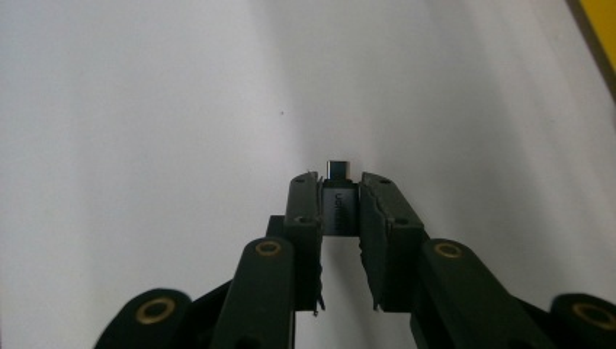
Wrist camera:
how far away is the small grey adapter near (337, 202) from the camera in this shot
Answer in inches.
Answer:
3.7
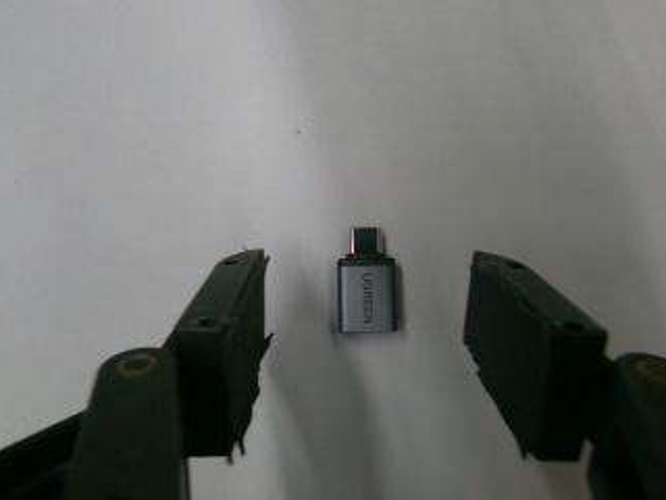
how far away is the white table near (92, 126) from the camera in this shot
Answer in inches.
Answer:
5.0
